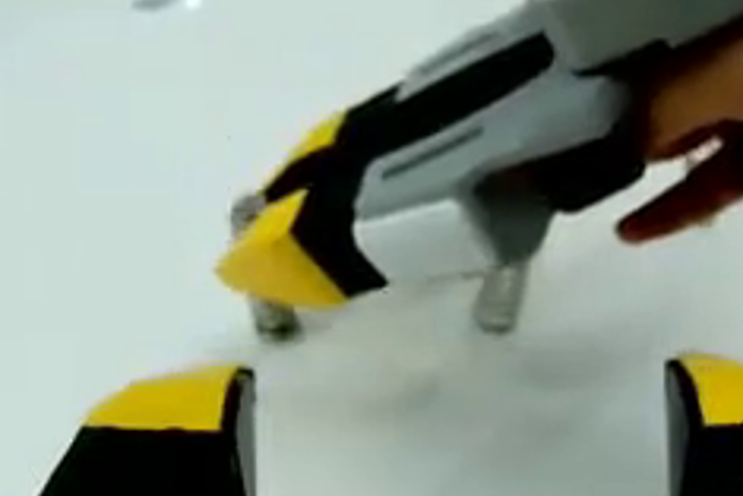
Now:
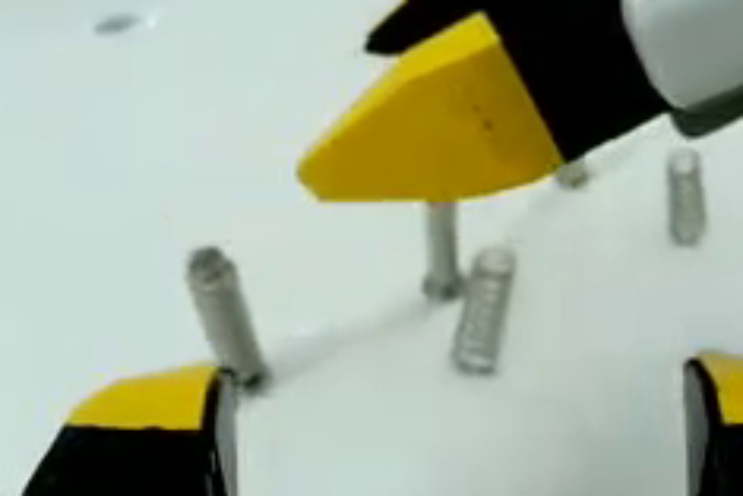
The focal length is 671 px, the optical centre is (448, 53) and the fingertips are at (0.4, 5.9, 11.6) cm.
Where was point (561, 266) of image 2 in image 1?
[567, 253]
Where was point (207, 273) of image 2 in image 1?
[243, 221]
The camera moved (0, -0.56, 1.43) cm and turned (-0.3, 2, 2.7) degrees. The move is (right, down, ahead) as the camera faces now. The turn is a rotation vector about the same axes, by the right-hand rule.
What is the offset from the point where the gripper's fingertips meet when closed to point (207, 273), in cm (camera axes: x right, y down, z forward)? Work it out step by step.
Match in image 1: (243, 221)
Lens distortion: too large to triangulate
Depth ≈ 17.3 cm
Right of the camera ≈ -6.8 cm
Down from the camera ≈ 6.2 cm
From the fingertips = (right, down, depth) - fingertips = (-6.8, 6.2, 17.3) - (0.4, 5.9, 11.6) = (-7.2, 0.3, 5.7) cm
If I closed now, would that point be between the fingertips? no
